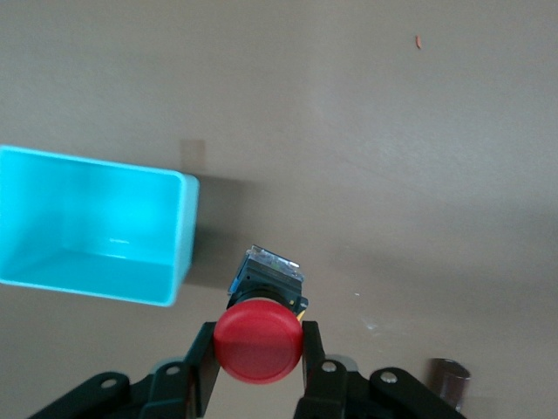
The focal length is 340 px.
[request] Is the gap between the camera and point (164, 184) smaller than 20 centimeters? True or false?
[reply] False.
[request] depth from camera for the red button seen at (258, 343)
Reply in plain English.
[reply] Roughly 15.0 centimeters.
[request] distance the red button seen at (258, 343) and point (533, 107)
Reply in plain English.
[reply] Best guess: 33.0 centimeters.
